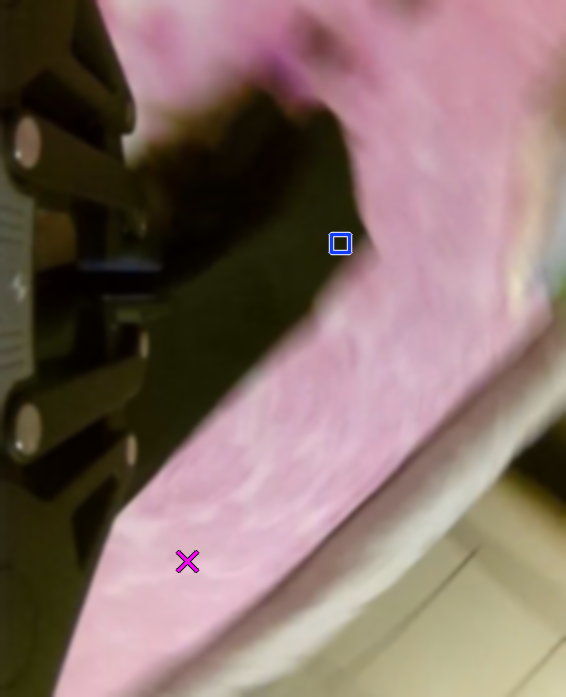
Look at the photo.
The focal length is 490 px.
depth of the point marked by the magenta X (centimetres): 47.4
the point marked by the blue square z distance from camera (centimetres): 23.9
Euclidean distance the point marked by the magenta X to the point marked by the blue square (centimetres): 38.6
